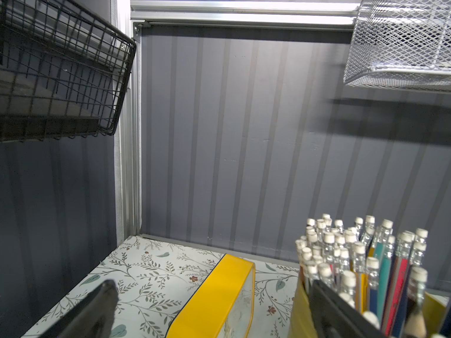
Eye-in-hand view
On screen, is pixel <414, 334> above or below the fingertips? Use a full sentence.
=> In the picture, pixel <414, 334> is below the fingertips.
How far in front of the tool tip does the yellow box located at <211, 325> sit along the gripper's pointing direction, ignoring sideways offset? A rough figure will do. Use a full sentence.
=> Ignoring sideways offset, the yellow box located at <211, 325> is ahead of the fingertips along the gripper's axis by 4 centimeters.
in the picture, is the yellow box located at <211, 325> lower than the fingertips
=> Yep.
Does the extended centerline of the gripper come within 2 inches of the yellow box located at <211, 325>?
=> Nope.
